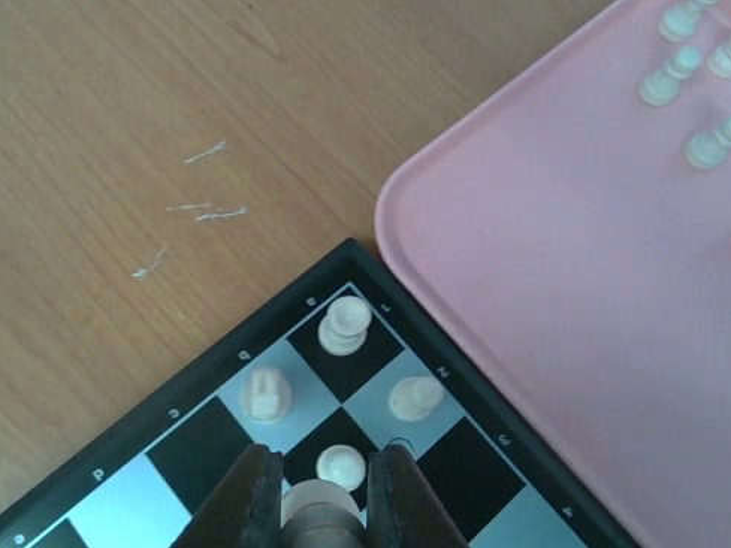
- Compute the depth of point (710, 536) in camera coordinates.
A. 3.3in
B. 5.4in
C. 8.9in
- C
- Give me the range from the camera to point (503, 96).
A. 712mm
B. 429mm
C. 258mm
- C
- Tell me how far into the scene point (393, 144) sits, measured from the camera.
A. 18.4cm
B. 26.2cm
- B
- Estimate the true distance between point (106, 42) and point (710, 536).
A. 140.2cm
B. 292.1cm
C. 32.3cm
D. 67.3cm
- C
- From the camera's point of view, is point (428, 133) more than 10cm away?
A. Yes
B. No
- A
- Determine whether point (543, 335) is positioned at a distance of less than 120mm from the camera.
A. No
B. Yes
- A
